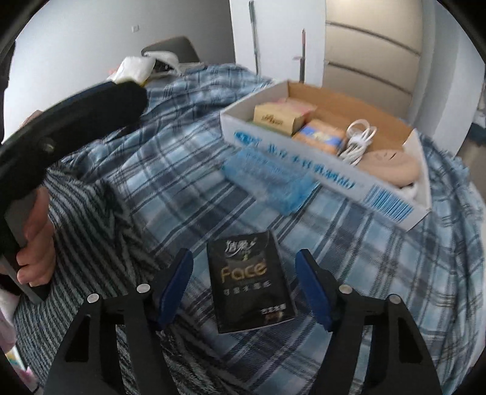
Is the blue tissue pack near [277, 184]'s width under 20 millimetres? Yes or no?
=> No
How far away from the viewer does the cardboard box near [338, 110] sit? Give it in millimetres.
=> 256 millimetres
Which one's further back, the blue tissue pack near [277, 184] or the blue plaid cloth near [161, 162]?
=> The blue plaid cloth
